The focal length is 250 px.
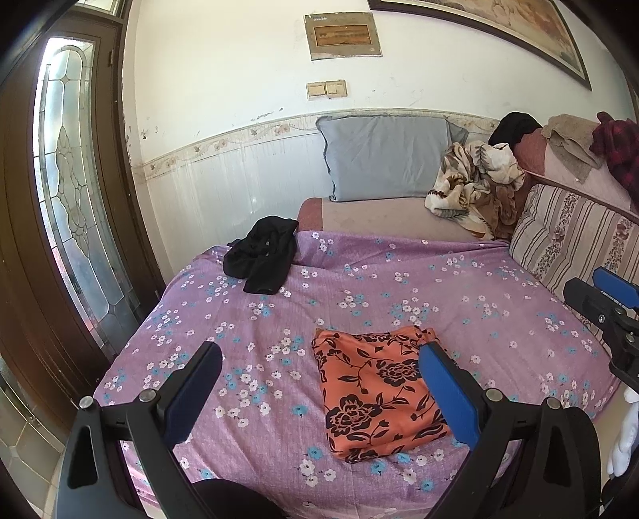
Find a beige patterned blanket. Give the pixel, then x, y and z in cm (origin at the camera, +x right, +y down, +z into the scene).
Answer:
(475, 186), at (63.2, -35.4, 78.6)

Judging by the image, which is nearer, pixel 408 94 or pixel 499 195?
pixel 499 195

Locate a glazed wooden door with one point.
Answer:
[68,200]

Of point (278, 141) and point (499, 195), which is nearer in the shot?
point (499, 195)

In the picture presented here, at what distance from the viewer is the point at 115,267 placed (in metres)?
0.85

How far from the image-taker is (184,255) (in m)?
1.25

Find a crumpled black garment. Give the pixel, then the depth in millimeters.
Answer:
[262,254], 864 millimeters

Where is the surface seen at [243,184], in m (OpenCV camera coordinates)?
(-0.352, -0.426, 1.062)

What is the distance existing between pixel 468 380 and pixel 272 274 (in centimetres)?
75.9

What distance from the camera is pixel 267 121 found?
0.93 meters

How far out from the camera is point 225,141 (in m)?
0.96

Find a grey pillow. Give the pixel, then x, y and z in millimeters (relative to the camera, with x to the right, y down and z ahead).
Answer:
(385,158), at (273, -468, 880)

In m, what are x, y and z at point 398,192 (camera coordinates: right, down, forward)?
(0.326, -0.331, 0.914)

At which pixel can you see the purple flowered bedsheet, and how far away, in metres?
(439, 288), 0.669 metres

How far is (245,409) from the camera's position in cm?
38.5

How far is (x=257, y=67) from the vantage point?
2.625 feet

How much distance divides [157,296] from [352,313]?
3.683 feet

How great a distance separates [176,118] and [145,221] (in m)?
0.57

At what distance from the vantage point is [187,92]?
2.734ft

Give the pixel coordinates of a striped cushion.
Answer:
(571,244)

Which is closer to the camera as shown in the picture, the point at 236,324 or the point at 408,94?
the point at 236,324

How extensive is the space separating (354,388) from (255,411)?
0.600 feet

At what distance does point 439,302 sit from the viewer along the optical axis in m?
0.61
